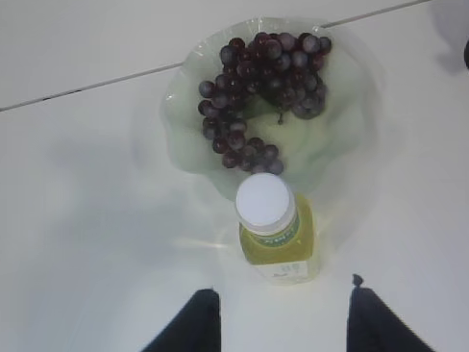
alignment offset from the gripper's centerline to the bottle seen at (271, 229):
left by 1 cm; down by 6 cm
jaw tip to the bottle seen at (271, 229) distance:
20 cm
